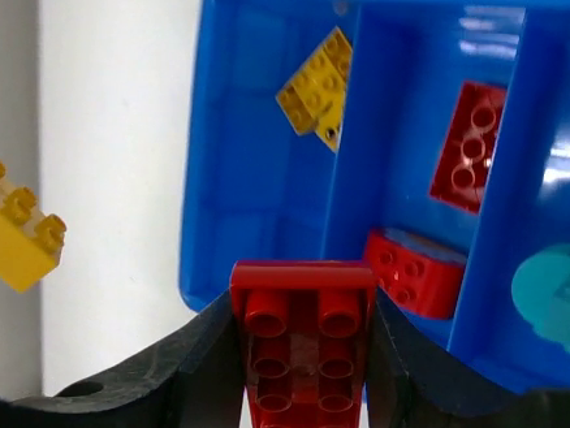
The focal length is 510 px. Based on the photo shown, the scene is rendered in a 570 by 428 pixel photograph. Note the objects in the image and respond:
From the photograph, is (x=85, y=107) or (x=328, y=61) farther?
(x=85, y=107)

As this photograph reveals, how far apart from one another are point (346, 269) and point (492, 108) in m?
0.176

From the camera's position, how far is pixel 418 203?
30.1 centimetres

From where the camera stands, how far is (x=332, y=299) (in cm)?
11.3

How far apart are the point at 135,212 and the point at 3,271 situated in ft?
0.971

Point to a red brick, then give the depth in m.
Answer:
(302, 361), 0.125 m

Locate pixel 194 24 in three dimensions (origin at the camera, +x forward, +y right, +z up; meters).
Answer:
(0.418, -0.071, 0.151)

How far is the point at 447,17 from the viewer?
237 millimetres

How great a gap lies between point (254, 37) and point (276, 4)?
0.103 ft

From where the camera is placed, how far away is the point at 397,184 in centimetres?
30.8

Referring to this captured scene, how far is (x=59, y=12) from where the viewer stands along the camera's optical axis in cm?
54.1

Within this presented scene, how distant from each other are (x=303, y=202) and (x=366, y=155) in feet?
0.269

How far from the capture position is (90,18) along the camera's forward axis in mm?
509

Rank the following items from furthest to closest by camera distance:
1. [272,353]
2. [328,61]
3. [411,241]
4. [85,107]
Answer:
1. [85,107]
2. [328,61]
3. [411,241]
4. [272,353]

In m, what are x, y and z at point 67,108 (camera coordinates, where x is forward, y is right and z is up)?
(0.553, -0.226, 0.109)

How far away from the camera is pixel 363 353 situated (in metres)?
0.122

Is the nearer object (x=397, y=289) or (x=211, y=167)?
(x=397, y=289)

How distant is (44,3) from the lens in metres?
0.558
